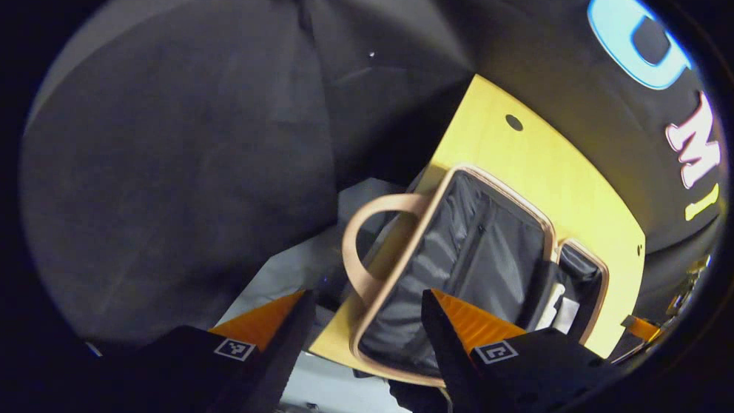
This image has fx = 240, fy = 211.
Camera distance of the suitcase located at (450, 178)? No need to be exact. Spell it out.
Twenty-nine centimetres.

What's the depth to the table located at (535, 155)? No need to be exact. Spell it out.
Forty-six centimetres.

closer to camera: the spot at (487, 100) or the spot at (533, 252)?
The spot at (533, 252).

Of the spot at (205, 255) and the spot at (174, 178), which lies nearer to the camera?
The spot at (174, 178).

At what distance from the camera does the spot at (414, 263) appear? No need to be exact. Spell it out.
Twenty-six centimetres.

Find out if the spot at (192, 138) is farther than 70 centimetres from the camera
No.

Given 90 centimetres, is the spot at (455, 38) nearer the camera than that?
Yes.

